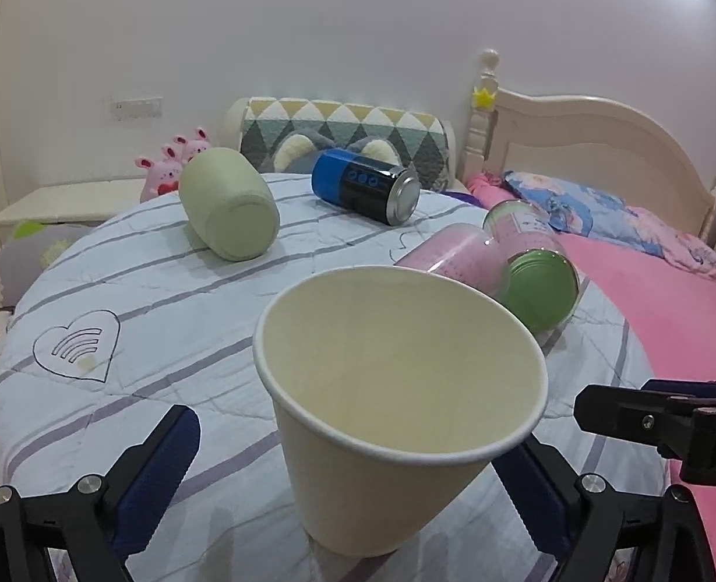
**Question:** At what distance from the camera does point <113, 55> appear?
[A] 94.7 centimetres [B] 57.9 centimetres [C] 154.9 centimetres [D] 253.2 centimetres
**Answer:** [A]

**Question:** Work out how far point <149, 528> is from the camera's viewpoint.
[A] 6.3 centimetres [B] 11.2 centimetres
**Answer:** [A]

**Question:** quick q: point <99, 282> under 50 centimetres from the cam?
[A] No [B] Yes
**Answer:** [B]

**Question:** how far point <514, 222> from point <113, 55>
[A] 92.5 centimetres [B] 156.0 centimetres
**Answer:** [B]

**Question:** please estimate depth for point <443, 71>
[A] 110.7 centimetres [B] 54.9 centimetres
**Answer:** [A]

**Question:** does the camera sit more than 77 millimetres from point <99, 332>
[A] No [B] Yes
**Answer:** [B]

